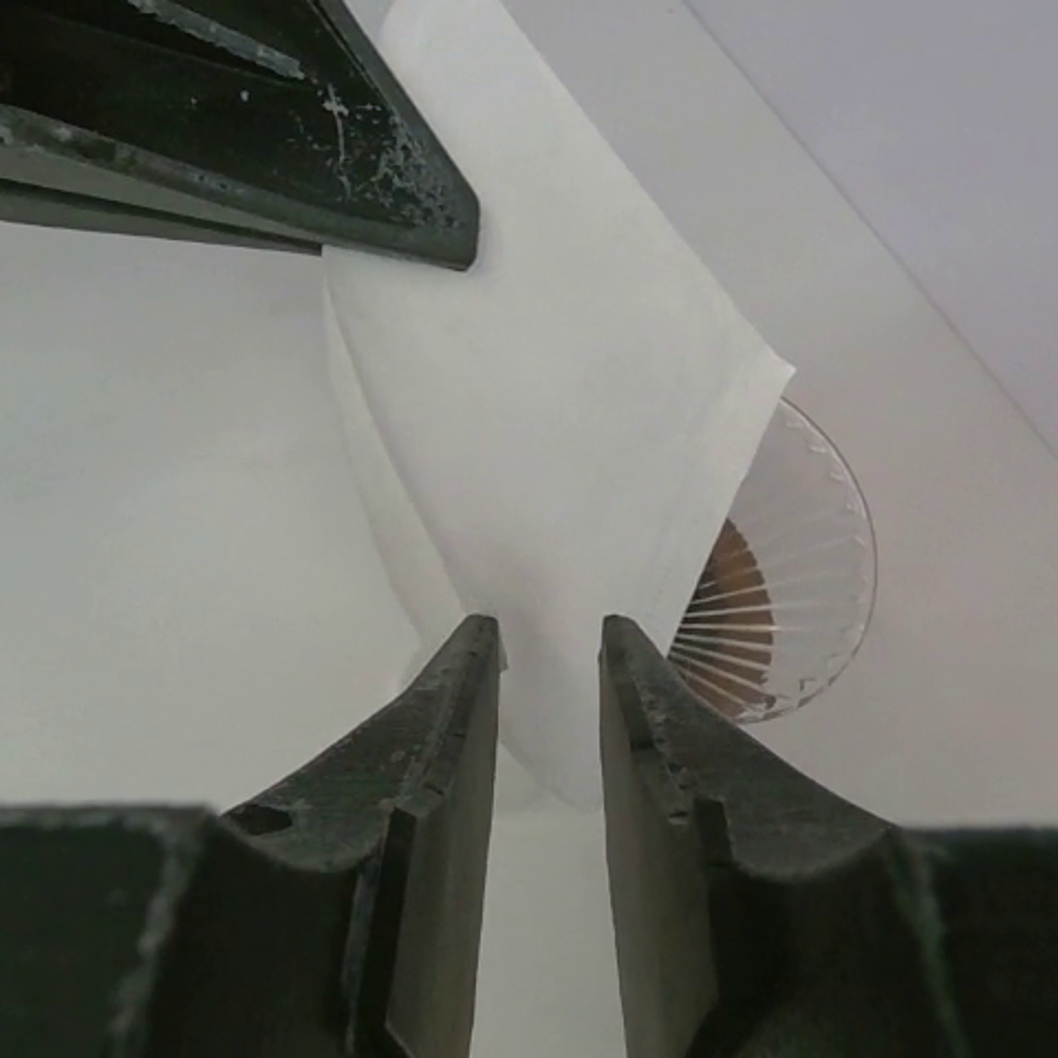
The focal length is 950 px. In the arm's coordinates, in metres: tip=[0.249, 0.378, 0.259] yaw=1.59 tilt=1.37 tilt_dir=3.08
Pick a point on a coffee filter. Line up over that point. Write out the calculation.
Coffee filter: pixel (565, 397)
Spot straight below the gripper: (320, 850)
Gap right in the image ~ 0.002 m
Gap up in the image ~ 0.043 m
Image right, in the arm's axes = (cos(yaw), sin(yaw)) = (cos(1.59), sin(1.59)) = (-0.019, 1.000)
Image up, in the arm's axes = (-sin(yaw), cos(yaw)) = (-1.000, -0.019)
Move = gap right * image right + gap up * image up = 0.002 * (-0.019, 1.000) + 0.043 * (-1.000, -0.019) = (-0.043, 0.001) m
Target = tip + move = (0.249, 0.378) + (-0.043, 0.001) = (0.206, 0.379) m
Distance to move = sqrt((-0.043)**2 + 0.001**2) = 0.043 m
Already lined up (within 0.02 m)? 0.043 >= 0.02, so no
